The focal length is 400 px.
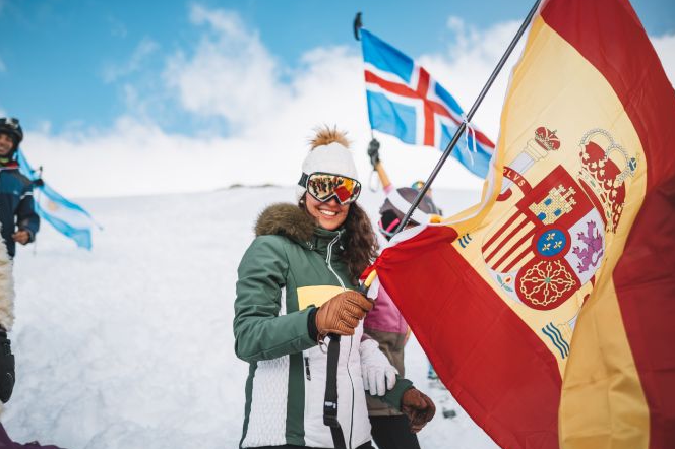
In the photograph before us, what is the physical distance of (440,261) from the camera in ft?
6.93

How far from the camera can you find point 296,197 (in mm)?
2501

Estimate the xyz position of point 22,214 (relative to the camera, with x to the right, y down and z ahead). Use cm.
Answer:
(-373, -11, 455)

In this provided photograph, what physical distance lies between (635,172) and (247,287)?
1.83 m

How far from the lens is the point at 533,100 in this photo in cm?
199

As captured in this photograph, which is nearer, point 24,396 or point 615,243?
point 615,243

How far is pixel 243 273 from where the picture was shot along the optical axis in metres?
1.80

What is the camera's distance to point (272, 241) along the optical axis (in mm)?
1918

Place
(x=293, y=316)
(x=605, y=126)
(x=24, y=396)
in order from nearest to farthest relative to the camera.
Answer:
1. (x=293, y=316)
2. (x=605, y=126)
3. (x=24, y=396)

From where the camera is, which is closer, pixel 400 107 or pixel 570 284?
pixel 570 284

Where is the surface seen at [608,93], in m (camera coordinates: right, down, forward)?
(1.32, -0.64, 1.98)

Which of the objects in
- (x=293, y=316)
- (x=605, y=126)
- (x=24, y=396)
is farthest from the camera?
(x=24, y=396)

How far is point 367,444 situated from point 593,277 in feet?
4.49

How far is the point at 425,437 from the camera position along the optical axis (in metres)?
4.37

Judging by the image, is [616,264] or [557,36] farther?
[557,36]

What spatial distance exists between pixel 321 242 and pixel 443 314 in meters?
0.74

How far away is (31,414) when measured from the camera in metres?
4.06

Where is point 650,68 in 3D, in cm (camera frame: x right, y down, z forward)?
(151, -76, 196)

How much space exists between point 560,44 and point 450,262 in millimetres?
1237

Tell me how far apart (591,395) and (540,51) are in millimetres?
1579

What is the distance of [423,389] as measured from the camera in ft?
17.8

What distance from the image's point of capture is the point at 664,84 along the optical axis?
1943 mm

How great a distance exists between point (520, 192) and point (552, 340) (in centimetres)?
74
